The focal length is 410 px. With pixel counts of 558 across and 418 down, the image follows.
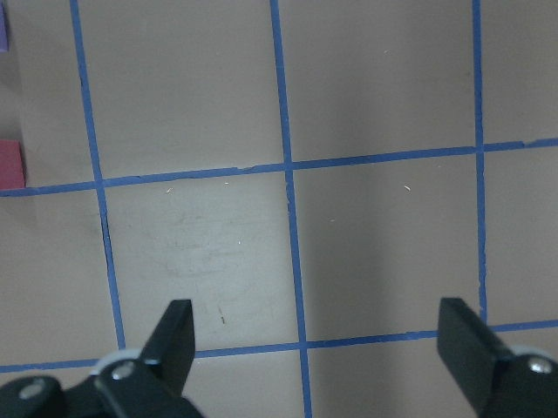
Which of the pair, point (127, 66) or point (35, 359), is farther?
point (35, 359)

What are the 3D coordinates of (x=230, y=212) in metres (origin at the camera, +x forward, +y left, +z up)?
(0.520, 0.071, -0.007)

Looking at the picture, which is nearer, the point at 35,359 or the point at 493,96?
the point at 493,96

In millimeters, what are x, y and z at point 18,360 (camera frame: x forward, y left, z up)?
(545, 359, -205)

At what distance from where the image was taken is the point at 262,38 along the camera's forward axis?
0.49m

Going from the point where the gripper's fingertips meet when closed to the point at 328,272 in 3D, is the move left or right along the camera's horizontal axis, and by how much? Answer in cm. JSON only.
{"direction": "right", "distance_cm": 4.3}

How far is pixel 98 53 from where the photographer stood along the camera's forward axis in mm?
494

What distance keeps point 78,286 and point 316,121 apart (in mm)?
374

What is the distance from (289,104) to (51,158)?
30.5 centimetres

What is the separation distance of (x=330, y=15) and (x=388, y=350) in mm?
434

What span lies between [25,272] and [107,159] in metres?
0.18

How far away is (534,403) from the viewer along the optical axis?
82 mm

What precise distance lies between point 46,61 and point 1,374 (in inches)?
16.44

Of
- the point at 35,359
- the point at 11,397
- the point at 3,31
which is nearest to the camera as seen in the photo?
the point at 11,397

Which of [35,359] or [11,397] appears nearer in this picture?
[11,397]

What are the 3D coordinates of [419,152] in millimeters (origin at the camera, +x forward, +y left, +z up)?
(511, -167, 69)

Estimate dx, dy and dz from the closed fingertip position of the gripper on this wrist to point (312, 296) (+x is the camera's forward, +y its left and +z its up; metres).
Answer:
(0.375, -0.023, -0.078)

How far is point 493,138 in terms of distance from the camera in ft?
1.67

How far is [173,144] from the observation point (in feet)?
1.67

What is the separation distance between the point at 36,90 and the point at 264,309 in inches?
15.59

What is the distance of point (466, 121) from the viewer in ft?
1.66

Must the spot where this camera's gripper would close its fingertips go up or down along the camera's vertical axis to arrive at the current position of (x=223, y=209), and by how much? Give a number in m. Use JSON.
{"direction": "up", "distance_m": 0.036}

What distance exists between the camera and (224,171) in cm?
51.3

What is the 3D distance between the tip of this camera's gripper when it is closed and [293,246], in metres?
0.37

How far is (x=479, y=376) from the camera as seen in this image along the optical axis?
113mm

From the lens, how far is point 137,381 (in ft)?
0.31

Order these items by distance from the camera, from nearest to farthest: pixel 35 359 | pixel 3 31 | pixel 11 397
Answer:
pixel 11 397
pixel 3 31
pixel 35 359
